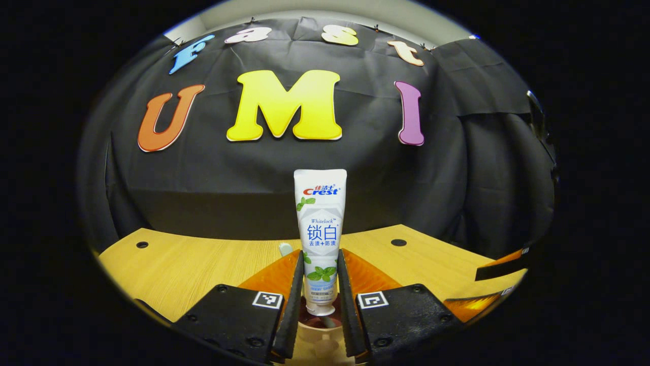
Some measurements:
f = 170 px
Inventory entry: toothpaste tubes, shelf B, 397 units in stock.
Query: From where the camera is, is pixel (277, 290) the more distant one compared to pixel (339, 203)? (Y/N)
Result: N
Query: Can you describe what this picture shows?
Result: A fisheye view shows a gripper holding a white Crest tube upright, with colourful letters on a black cloth backdrop behind it.
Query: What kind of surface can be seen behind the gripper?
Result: It is a light wood-coloured tabletop in front of a black cloth backdrop.
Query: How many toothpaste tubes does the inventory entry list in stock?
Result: The entry lists 397 units in stock.
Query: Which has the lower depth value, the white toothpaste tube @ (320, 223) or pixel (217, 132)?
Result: The white toothpaste tube @ (320, 223)
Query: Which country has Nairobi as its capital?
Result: Kenya
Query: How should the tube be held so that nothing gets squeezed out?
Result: Grip it gently by its sides, using only enough force to stop it slipping.
